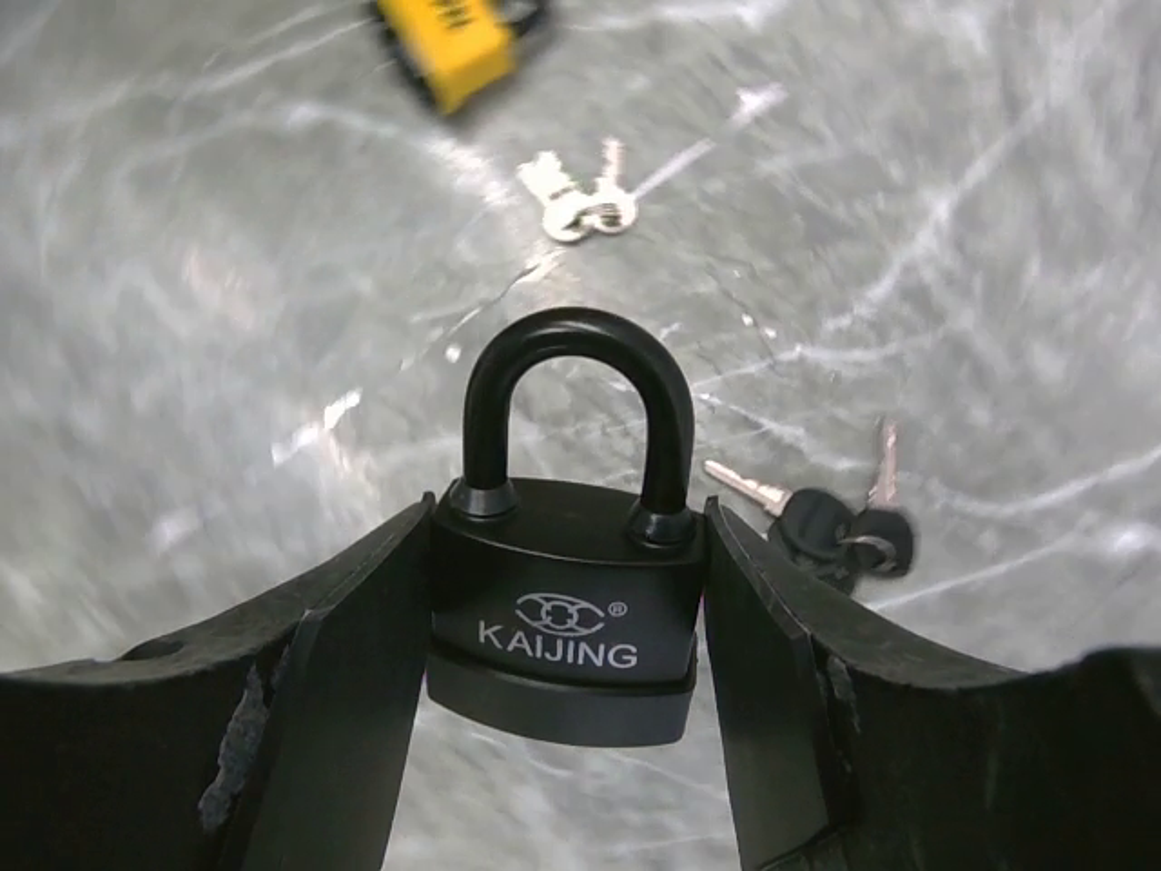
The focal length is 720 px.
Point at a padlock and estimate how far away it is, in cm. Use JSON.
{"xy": [566, 581], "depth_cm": 12.5}
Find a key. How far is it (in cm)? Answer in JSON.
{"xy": [880, 539], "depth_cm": 27.6}
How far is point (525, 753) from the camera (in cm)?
28.9
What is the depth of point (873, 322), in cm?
28.9
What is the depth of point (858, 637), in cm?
7.8
